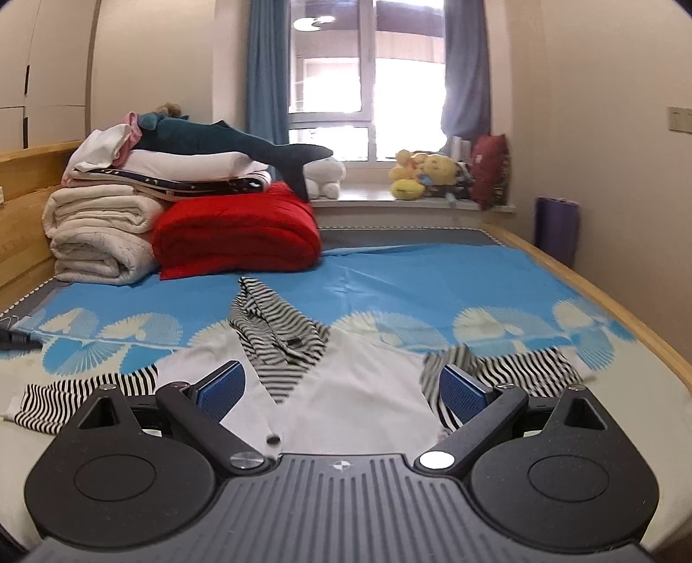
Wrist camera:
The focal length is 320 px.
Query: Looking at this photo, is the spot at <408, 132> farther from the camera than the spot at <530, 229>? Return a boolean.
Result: True
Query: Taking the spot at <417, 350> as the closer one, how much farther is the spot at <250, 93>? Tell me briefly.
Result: Close to 3.5 feet.
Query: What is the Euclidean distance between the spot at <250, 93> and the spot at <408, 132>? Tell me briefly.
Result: Straight line: 3.6 feet.
